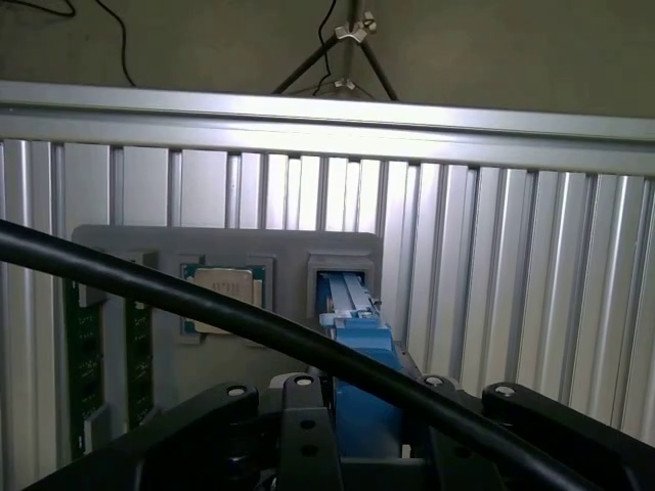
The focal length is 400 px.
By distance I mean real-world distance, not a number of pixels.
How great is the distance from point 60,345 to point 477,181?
310 millimetres

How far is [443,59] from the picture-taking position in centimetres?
110.2

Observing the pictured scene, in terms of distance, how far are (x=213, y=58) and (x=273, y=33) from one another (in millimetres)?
178

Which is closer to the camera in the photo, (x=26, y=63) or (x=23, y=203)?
(x=23, y=203)

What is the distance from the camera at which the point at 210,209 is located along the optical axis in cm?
26.9

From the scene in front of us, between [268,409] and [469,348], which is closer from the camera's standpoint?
[268,409]

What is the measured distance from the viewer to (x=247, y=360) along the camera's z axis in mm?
272

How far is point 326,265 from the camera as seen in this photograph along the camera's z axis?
8.94 inches

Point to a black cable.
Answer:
(205, 307)

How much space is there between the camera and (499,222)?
273 mm

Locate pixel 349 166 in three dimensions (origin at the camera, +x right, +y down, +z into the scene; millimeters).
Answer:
(15, -56, 269)

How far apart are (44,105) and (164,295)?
0.266 meters

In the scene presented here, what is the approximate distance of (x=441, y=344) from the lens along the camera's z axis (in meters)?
0.279

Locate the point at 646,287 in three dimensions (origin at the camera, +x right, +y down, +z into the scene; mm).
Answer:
(223, 27, 278)

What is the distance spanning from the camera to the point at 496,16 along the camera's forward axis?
1104mm

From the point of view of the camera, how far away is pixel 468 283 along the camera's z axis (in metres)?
0.276

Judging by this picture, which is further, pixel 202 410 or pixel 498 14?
pixel 498 14

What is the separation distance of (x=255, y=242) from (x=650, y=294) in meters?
0.276
